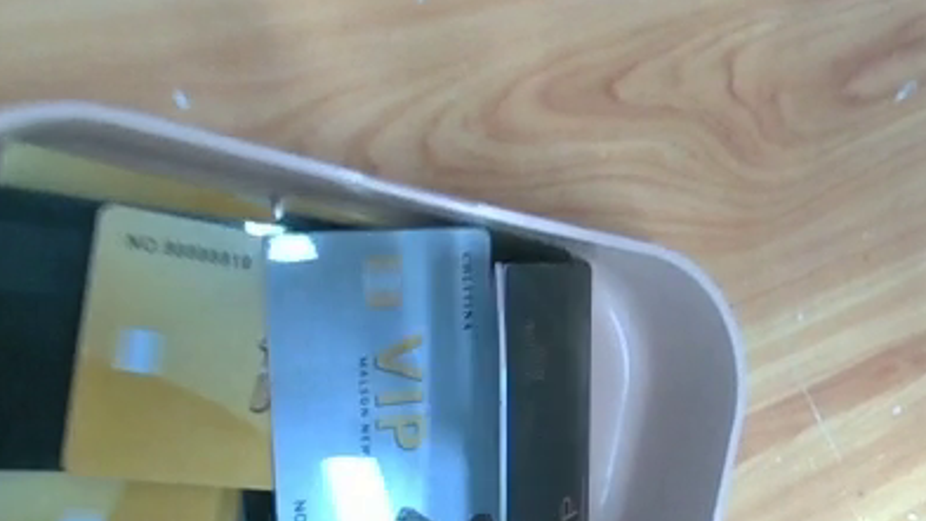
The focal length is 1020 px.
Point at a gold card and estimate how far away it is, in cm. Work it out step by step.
Pixel: (168, 401)
Endpoints: (166, 481), (192, 221)
Span in the image = √((192 − 166)² + (481 − 221)²) = 261 px
True span ≈ 5.4 cm
Depth = focal length × true span ÷ span in the image = 1020 × 5.4 ÷ 261 = 21.1 cm
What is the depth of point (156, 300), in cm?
20.3
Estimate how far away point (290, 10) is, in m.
0.228
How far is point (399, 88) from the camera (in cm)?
24.3
